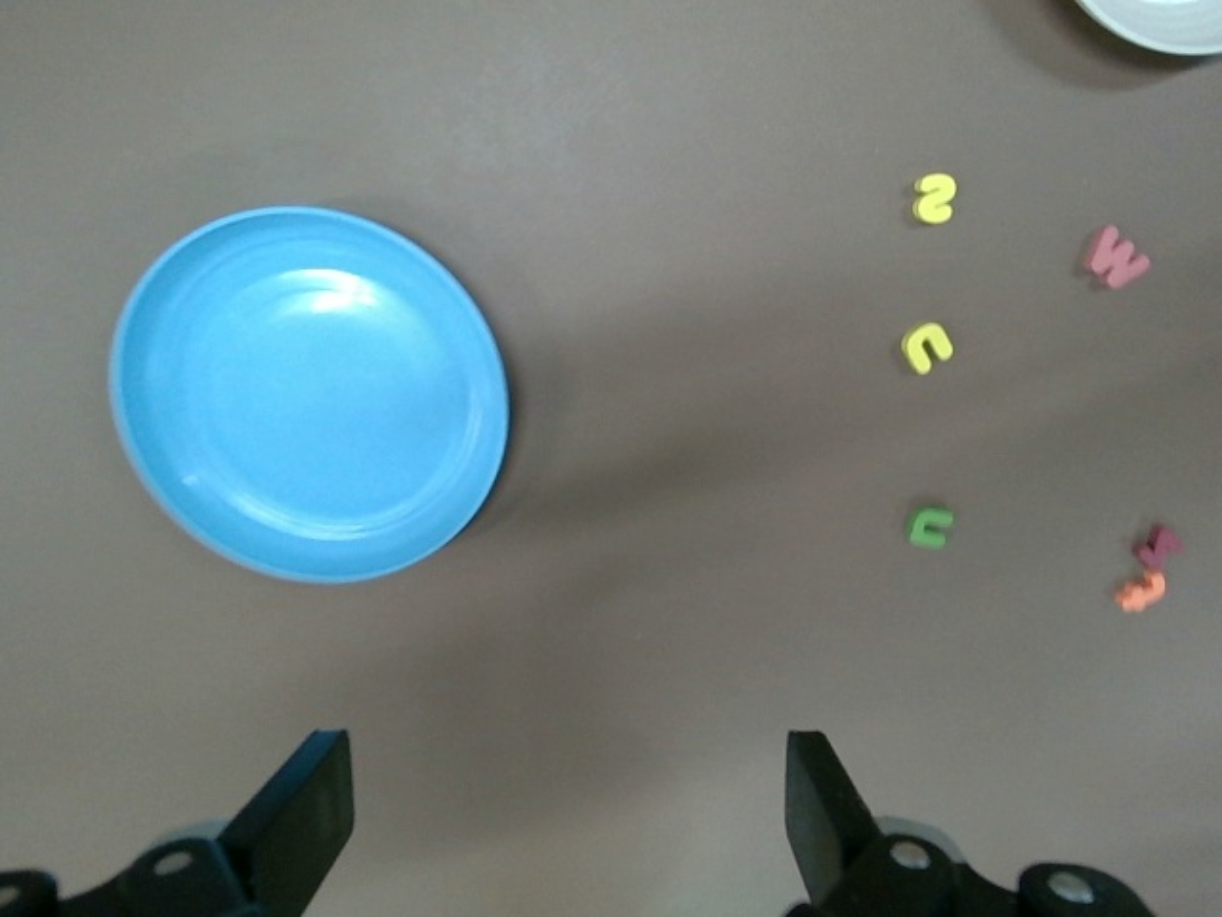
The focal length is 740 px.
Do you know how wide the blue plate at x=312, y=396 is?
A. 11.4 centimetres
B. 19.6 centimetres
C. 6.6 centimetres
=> B
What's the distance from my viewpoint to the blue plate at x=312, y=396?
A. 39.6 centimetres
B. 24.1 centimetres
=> A
